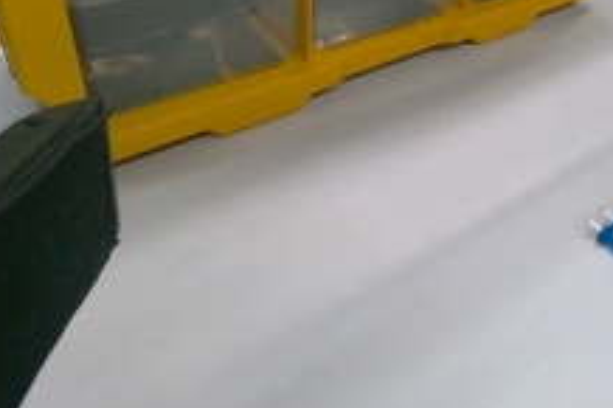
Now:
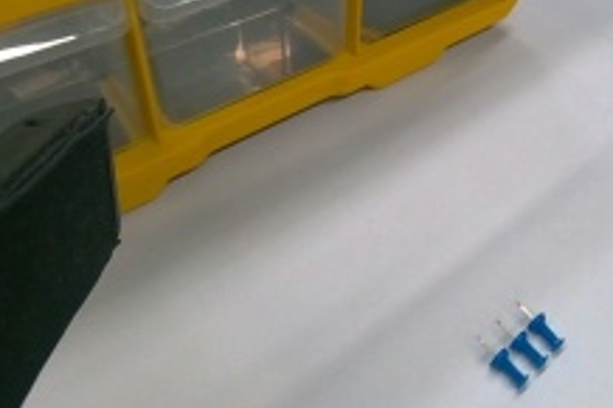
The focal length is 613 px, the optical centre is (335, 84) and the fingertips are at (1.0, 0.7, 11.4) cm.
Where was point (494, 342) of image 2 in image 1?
[599, 222]
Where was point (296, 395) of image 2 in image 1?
[435, 249]
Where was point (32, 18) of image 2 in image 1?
out of view
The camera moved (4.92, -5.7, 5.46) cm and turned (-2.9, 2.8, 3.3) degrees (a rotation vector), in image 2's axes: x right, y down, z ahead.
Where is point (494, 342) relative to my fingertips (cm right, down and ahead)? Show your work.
Same point in image 1: (599, 222)
Lens distortion: small
With the camera's turn undone = (599, 222) rotated by (2.9, -2.8, -3.3) degrees = (568, 173)
Disparity in y = 173 − 342 = -169 px
Pixels from centre = 173 − 84 = 89 px
Depth = (focal length × move down − pixels from centre × move ahead) ÷ disparity = (613 × (-5.7) − 89 × 5.46) ÷ (-169) = (-3494.1 − 485.94) ÷ (-169) = -3980.04 ÷ (-169) = 23.6 cm
Right of the camera = (x − centre x) × depth ÷ focal length = (494 − 335) × 23.6 ÷ 613 = 6.1 cm
Down from the camera = (y − centre y) × depth ÷ focal length = (342 − 84) × 23.6 ÷ 613 = 9.9 cm
From the fingertips = (right, down, depth) − fingertips = (6.1, 9.9, 23.6) − (1.0, 0.7, 11.4) = (5.1, 9.2, 12.2) cm
Between the fingers? no
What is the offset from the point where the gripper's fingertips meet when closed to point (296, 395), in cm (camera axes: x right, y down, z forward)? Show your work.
Same point in image 1: (435, 249)
Lens distortion: small
With the camera's turn undone = (435, 249) rotated by (2.9, -2.8, -3.3) degrees = (412, 210)
Disparity in y = 210 − 395 = -185 px
Pixels from centre = 210 − 84 = 126 px
Depth = (focal length × move down − pixels from centre × move ahead) ÷ disparity = (613 × (-5.7) − 126 × 5.46) ÷ (-185) = (-3494.1 − 687.96) ÷ (-185) = -4182.06 ÷ (-185) = 22.6 cm
Right of the camera = (x − centre x) × depth ÷ focal length = (296 − 335) × 22.6 ÷ 613 = -1.4 cm
Down from the camera = (y − centre y) × depth ÷ focal length = (395 − 84) × 22.6 ÷ 613 = 11.5 cm
From the fingertips = (right, down, depth) − fingertips = (-1.4, 11.5, 22.6) − (1.0, 0.7, 11.4) = (-2.4, 10.8, 11.2) cm
Between the fingers? no
